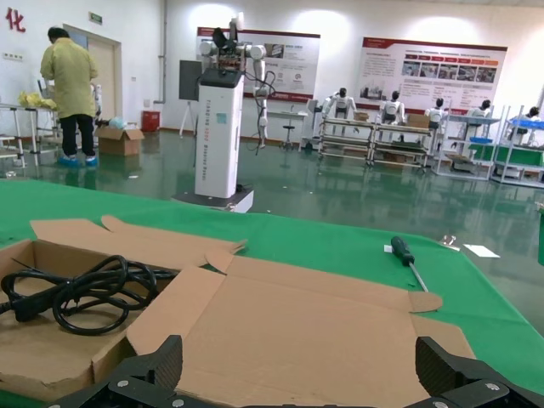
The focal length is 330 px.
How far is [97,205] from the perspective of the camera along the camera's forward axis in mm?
785

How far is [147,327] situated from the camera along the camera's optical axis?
0.315 metres

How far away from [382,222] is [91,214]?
2969mm

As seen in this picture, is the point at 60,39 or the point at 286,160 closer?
the point at 60,39

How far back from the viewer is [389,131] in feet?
19.415

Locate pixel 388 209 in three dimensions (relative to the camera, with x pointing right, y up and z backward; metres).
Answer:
(1.285, -0.039, -3.721)

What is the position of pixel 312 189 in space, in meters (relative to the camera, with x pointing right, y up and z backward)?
(0.482, 0.201, -4.185)

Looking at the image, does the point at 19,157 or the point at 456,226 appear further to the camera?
the point at 19,157

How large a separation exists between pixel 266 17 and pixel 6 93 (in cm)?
438.4

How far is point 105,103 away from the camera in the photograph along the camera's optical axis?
5.983 meters

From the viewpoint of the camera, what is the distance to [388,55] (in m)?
6.084

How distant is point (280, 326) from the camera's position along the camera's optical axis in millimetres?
380

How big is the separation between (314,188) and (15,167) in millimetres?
3578

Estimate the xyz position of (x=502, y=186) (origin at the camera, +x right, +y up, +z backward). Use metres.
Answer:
(3.656, 0.310, -5.265)

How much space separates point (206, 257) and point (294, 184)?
383.4 centimetres

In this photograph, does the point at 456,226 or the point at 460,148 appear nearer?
the point at 456,226

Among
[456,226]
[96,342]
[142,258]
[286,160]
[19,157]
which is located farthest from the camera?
[286,160]

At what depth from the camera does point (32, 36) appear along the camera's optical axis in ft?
15.104

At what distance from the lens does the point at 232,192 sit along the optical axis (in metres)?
2.662

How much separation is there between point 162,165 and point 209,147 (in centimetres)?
249.3

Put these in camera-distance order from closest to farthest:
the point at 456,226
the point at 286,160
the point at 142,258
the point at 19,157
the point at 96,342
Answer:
the point at 96,342, the point at 142,258, the point at 456,226, the point at 19,157, the point at 286,160

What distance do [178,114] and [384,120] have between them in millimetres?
4108

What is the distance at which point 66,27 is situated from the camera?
503.8 centimetres
